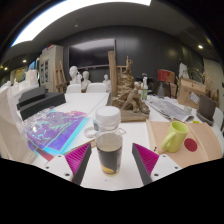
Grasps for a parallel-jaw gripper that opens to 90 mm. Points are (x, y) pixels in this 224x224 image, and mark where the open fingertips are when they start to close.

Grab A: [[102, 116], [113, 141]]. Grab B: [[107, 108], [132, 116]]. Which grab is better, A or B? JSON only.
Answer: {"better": "A", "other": "misses"}

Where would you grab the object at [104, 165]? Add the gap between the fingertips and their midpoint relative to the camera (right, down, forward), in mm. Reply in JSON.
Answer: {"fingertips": [[89, 129], [126, 127]], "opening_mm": 62, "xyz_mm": [-7, 28, 142]}

